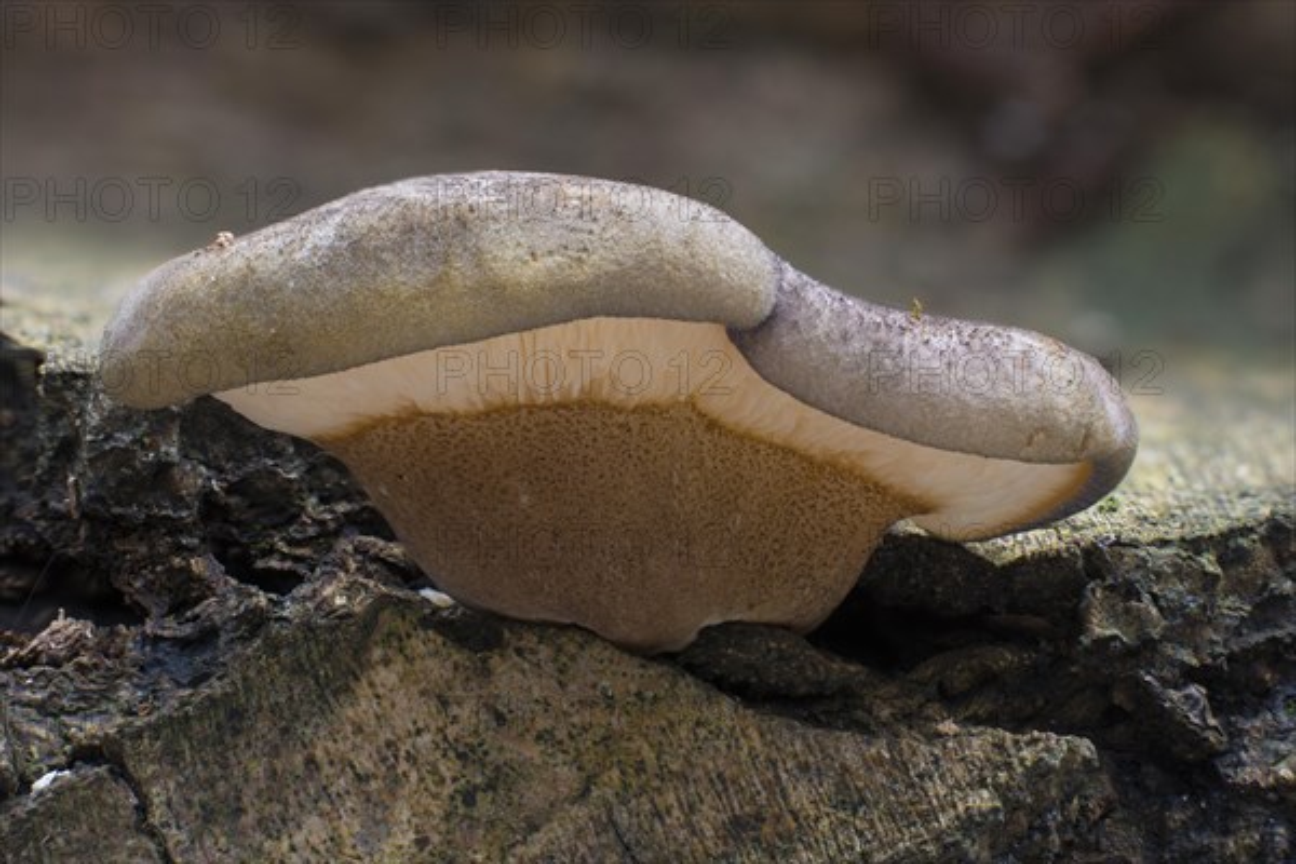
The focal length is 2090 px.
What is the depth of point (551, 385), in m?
0.140
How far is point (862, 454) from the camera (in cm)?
14.6
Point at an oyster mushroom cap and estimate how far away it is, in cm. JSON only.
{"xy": [621, 398], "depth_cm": 14.1}
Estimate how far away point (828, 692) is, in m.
0.160
